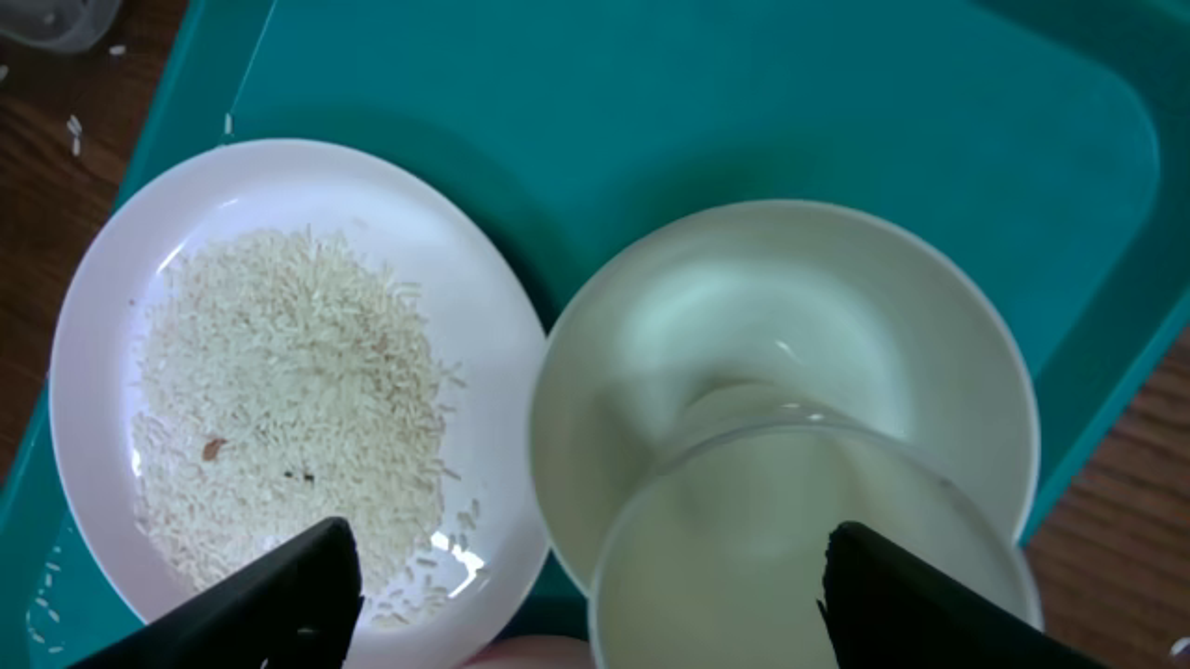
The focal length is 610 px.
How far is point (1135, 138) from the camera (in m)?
0.164
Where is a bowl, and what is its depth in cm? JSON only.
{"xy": [781, 335], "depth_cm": 17.9}
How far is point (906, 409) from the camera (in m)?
0.166
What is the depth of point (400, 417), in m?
0.203
